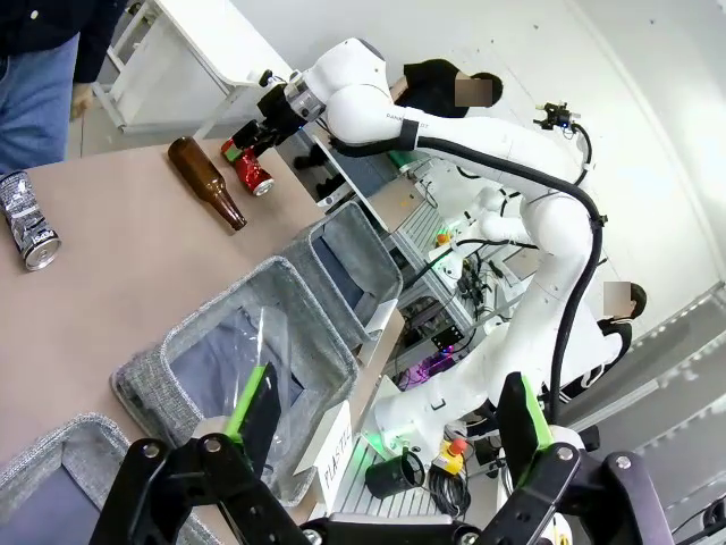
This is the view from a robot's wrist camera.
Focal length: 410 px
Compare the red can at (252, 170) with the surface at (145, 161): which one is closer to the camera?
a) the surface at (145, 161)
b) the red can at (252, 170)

a

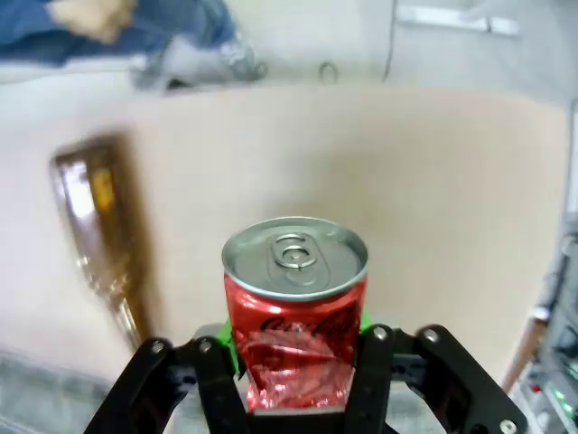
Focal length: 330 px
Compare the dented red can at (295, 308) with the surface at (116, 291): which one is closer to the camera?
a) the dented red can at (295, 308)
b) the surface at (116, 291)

a

